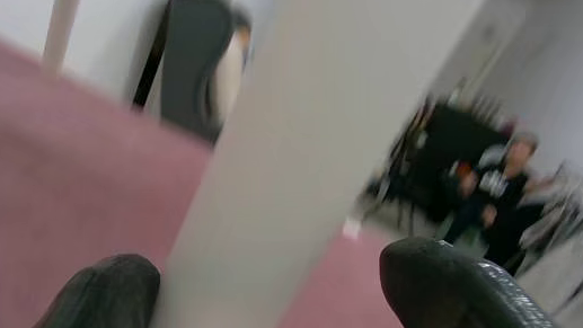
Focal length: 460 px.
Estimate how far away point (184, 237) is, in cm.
9.9
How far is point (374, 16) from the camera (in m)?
0.07
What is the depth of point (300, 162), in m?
0.08
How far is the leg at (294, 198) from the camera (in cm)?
8.8
